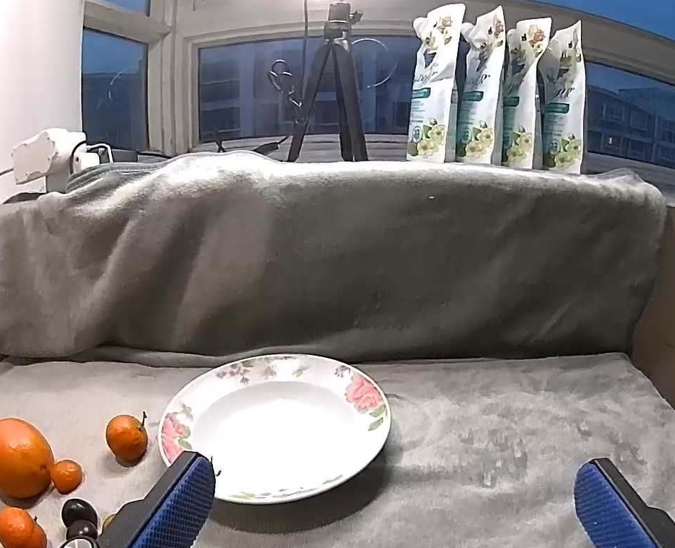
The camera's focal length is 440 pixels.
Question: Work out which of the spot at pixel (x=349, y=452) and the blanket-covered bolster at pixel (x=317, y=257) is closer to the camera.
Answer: spot at pixel (x=349, y=452)

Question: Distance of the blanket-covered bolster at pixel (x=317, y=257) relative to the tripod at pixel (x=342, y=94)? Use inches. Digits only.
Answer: 7.6

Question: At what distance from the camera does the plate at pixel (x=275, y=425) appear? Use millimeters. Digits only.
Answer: 337

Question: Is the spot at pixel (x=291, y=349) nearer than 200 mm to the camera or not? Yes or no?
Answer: No.

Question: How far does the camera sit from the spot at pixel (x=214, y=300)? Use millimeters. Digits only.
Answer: 427

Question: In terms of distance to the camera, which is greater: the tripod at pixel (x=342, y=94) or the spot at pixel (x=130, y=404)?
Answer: tripod at pixel (x=342, y=94)

